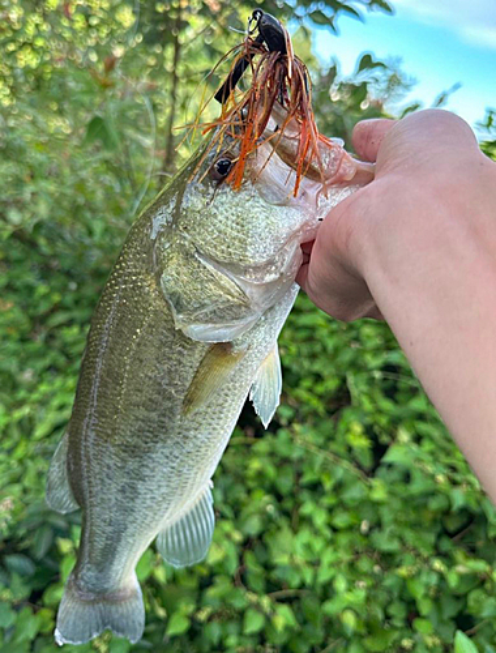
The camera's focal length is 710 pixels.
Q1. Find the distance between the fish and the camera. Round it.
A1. 39 centimetres

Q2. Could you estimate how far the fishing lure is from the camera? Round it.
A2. 32 centimetres

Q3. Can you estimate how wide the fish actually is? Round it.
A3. 11 centimetres

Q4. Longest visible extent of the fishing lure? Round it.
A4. 9 centimetres

